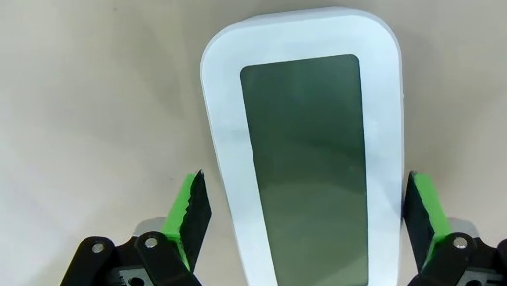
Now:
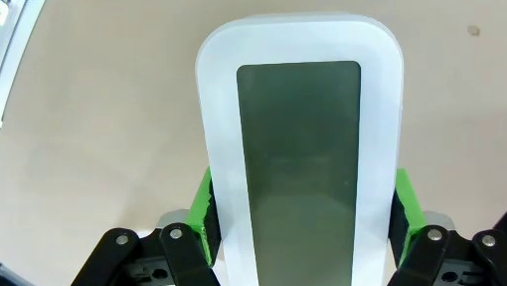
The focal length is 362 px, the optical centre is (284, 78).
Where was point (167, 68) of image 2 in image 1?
[131, 102]
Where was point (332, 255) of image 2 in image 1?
moved
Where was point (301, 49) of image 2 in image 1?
moved
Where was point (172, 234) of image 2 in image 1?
on the gripper
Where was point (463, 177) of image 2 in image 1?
out of view
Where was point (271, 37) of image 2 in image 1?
moved
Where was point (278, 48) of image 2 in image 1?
moved
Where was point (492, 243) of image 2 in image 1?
on the gripper
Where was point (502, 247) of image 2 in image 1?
on the gripper
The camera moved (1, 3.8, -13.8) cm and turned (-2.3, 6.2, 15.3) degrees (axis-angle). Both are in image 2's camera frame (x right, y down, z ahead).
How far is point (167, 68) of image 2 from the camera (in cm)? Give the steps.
In image 1: (131, 102)
Lens distortion: too large to triangulate
Depth: about 30.5 cm
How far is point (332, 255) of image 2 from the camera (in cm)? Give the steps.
In image 1: it moved, so can't triangulate
Depth: about 12.3 cm
